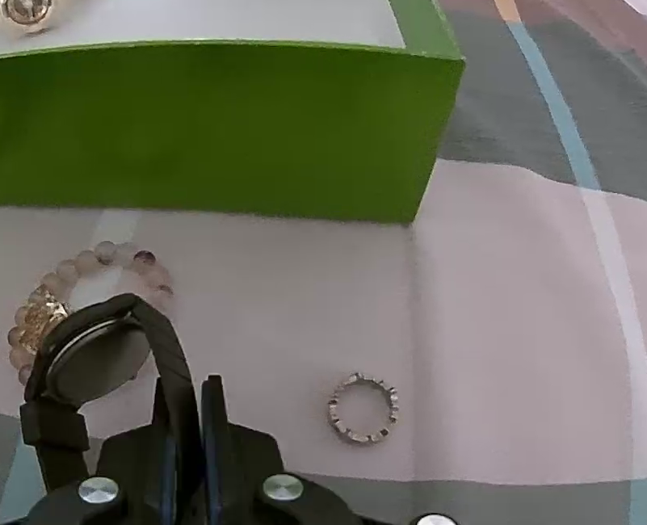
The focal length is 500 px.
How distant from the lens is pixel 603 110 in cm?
25.8

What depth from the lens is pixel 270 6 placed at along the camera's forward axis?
27.0 centimetres

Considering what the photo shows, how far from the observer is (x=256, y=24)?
256 mm

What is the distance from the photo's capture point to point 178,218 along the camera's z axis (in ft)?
0.585

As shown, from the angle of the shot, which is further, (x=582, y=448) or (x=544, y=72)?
(x=544, y=72)

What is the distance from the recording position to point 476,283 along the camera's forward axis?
0.178m

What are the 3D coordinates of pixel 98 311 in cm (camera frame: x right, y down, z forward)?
(-5.1, 1.1, 10.5)

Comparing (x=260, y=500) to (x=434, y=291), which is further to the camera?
(x=434, y=291)

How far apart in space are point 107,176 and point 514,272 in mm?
155

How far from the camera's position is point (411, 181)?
0.548 ft

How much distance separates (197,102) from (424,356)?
10.6 centimetres

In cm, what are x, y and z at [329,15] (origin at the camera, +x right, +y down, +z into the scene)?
(1.0, -14.3, 26.7)

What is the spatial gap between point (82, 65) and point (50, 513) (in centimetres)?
11.5

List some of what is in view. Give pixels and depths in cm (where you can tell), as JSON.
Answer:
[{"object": "pink bead bracelet", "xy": [100, 266]}, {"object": "black watch", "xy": [96, 359], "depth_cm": 11.1}, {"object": "silver ring", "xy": [361, 409]}, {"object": "checked tablecloth", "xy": [560, 306], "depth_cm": 17.7}]

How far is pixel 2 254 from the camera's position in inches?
6.30

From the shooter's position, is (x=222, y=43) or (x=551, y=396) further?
(x=551, y=396)

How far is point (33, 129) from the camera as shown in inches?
5.45

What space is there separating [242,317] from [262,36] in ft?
0.543
